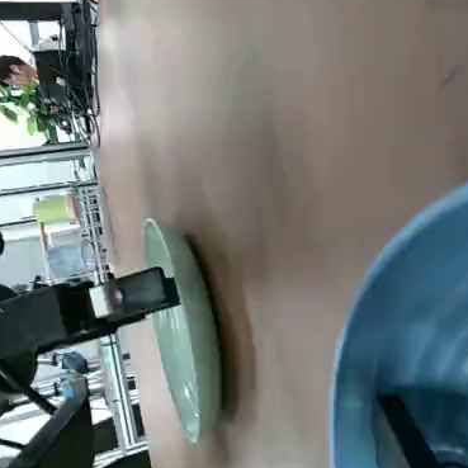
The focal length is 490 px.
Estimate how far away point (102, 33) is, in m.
0.81
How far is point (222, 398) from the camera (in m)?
0.41
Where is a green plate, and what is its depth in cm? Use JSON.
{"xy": [182, 369], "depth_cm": 45.1}
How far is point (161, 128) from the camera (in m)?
0.47
